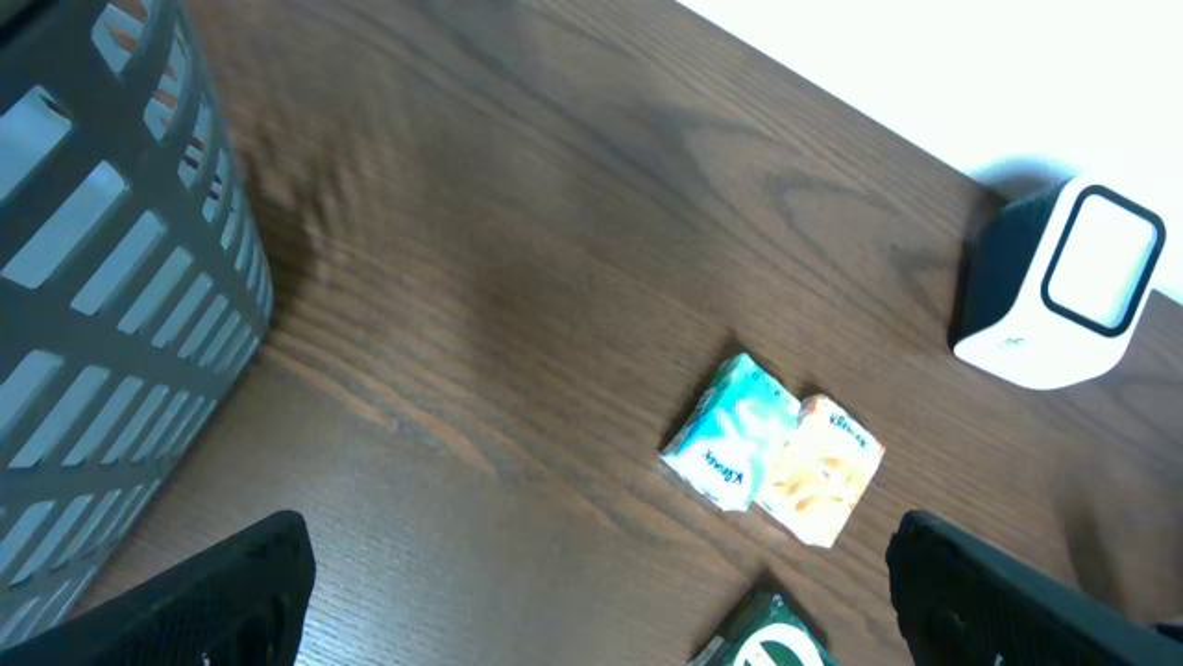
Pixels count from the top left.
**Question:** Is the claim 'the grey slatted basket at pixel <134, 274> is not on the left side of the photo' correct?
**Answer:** no

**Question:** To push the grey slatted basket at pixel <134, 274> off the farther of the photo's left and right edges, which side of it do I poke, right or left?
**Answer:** left

